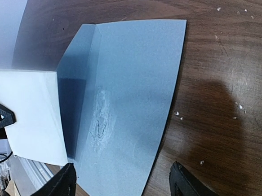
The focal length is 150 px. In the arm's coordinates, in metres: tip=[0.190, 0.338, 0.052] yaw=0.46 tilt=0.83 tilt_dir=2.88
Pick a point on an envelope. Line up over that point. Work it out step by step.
Envelope: at (127, 84)
Where the gripper would land: (150, 157)
Gap right in the image ≈ -0.021 m
Gap up in the image ≈ 0.065 m
Image right, in the arm's axes = (cos(yaw), sin(yaw)) = (cos(0.46), sin(0.46)) = (0.896, 0.444)
Image up, in the arm's axes = (-sin(yaw), cos(yaw)) = (-0.444, 0.896)
Move = gap right × image right + gap up × image up = -0.021 × (0.896, 0.444) + 0.065 × (-0.444, 0.896) = (-0.048, 0.049) m
Goal = tip + move = (0.190, 0.338) + (-0.048, 0.049) = (0.142, 0.387) m
Distance to move = √((-0.048)² + 0.049²) = 0.069 m
Lined up already (within 0.02 m)? 0.069 ≥ 0.02, so no
